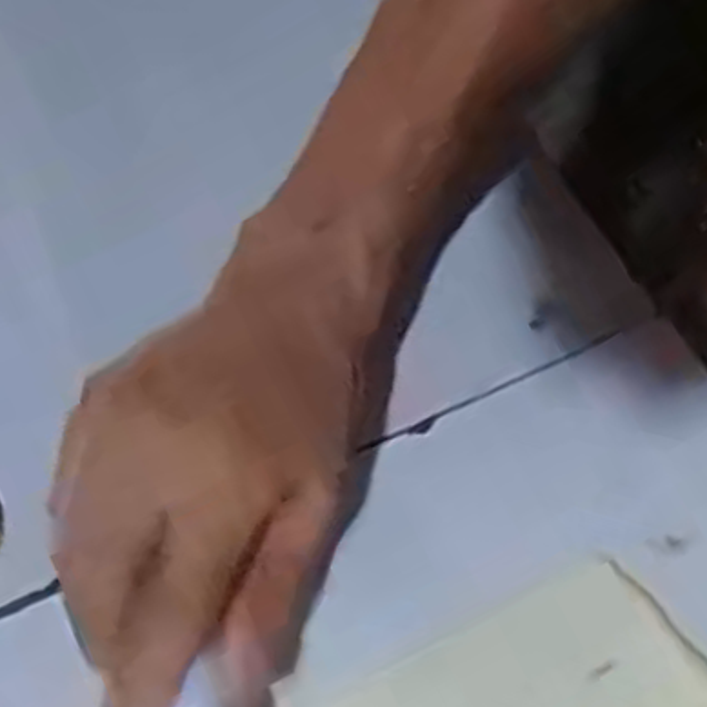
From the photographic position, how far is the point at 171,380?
1.150 feet

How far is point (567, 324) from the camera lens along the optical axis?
1.442 ft

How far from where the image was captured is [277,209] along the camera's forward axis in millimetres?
384

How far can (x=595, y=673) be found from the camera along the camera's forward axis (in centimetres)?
37.4

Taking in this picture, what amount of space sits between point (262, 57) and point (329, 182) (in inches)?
16.93

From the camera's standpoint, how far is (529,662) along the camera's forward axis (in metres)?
0.377

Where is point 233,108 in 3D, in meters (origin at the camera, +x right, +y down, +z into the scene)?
(-0.079, -0.162, 0.788)

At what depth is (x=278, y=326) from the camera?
366mm

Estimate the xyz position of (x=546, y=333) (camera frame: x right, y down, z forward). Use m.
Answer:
(0.072, -0.007, 0.441)

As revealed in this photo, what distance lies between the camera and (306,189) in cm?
38.5

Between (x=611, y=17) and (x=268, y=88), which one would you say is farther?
(x=268, y=88)

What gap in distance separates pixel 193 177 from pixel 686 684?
54.4 centimetres

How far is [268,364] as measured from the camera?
0.364 metres

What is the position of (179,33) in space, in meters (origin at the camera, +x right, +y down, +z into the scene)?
(-0.109, -0.199, 0.747)

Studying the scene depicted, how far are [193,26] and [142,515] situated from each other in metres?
0.491

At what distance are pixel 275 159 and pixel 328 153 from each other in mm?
451

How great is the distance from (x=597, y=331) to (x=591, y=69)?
0.097 meters

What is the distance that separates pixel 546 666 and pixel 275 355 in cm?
13.2

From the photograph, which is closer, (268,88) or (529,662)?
(529,662)

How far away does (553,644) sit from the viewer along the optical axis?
1.243 feet
